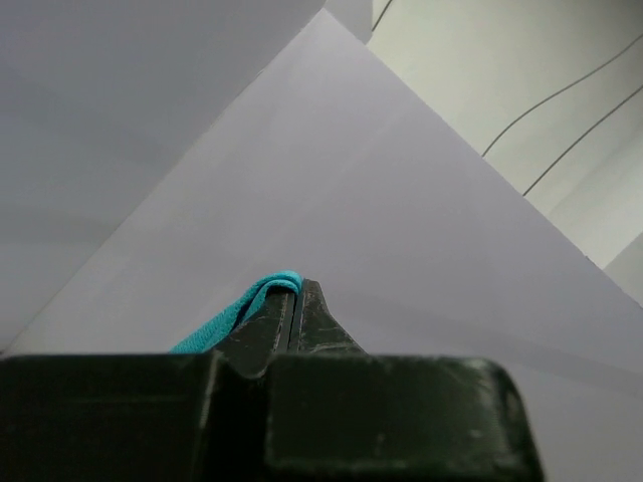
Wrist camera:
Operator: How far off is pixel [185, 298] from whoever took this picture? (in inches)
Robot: 30.7 inches
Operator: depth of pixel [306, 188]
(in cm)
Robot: 74.9 centimetres
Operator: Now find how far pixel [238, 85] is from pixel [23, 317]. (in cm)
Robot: 63.8 centimetres
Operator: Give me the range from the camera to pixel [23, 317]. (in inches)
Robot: 31.3 inches
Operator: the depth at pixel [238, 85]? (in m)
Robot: 0.749 metres
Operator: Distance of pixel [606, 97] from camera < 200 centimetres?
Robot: yes
